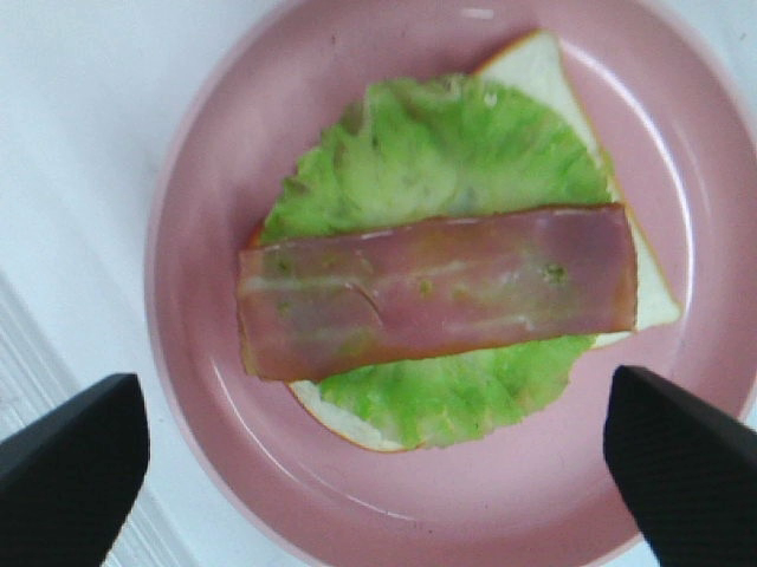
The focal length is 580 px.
The bacon at column 434, row 286 width, in inches?
Answer: ~1.7 inches.
Give an estimate of the overall length of the bacon at column 434, row 286. (in inches)
Answer: ~4.9 inches.
how far between the bacon at column 434, row 286 and the pink plate at column 526, row 495
(in inches)
Answer: ~4.1 inches.
Between the pink plate at column 526, row 495 and the bacon at column 434, row 286, which is further from where the shot was taken?
Answer: The pink plate.
